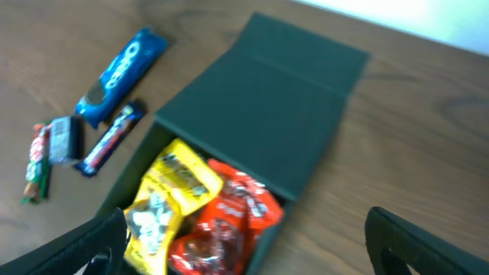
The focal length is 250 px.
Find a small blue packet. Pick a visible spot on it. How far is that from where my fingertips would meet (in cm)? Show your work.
Where the fingertips would meet: at (241, 227), depth ≈ 9.5 cm
Small blue packet: at (138, 56), depth ≈ 39.9 cm
Ahead = object depth − fingertip depth = 39.9 − 9.5 = 30.4 cm
Right of the fingertips ≈ -16.7 cm
Down from the fingertips ≈ -16.4 cm
Total distance = √(ahead² + right² + down²) = √(30.4² + (-16.7)² + (-16.4)²) = 38.4 cm
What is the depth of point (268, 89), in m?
0.348
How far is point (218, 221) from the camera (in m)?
0.302
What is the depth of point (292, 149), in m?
0.290
